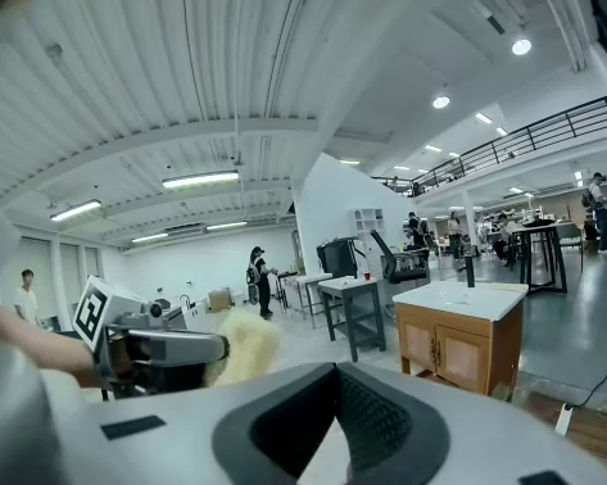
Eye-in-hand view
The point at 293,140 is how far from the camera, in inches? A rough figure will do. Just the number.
115
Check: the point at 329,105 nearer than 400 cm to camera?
Yes
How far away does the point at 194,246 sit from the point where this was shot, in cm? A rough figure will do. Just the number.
570
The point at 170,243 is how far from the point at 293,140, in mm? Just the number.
4953
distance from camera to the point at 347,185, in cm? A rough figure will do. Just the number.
491
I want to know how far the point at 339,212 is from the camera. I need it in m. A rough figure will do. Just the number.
4.68
